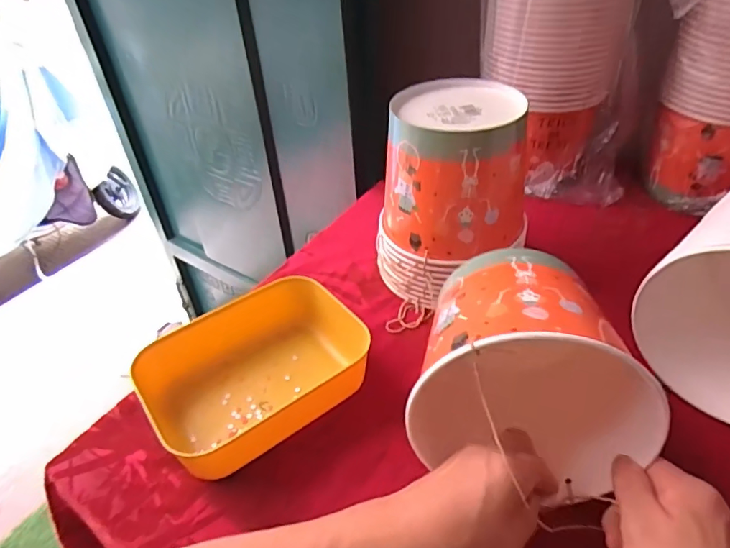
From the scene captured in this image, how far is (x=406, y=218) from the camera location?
501 mm

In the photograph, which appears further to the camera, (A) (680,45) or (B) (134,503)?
(A) (680,45)

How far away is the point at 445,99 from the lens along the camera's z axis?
1.632ft

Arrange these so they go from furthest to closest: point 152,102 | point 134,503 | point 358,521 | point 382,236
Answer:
point 152,102 → point 382,236 → point 134,503 → point 358,521

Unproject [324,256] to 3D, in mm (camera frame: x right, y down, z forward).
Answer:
(-53, -23, 642)

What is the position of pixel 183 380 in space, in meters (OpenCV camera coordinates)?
(-0.166, 0.097, 0.450)

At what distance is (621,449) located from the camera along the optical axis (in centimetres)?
35.3

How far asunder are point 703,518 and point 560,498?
9.6cm

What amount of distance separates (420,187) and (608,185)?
353 millimetres

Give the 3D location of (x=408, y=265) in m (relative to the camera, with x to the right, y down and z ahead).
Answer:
(0.046, -0.010, 0.523)

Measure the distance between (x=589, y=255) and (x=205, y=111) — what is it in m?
0.73

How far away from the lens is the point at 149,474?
408 mm

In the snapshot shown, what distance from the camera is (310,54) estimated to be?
0.73 m

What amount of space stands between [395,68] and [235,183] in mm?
443

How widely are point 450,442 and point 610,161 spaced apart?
512 mm

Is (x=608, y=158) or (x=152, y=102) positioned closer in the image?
(x=608, y=158)

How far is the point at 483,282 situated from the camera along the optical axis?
0.37 metres

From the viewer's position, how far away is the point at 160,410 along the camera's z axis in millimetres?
431

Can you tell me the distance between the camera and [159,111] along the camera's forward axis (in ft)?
3.35

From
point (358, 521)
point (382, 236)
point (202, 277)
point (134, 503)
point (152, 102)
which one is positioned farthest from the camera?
point (202, 277)

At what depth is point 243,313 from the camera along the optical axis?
1.612 feet

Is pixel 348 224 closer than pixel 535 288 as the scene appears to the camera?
No

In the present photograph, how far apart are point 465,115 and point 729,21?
31.3 cm
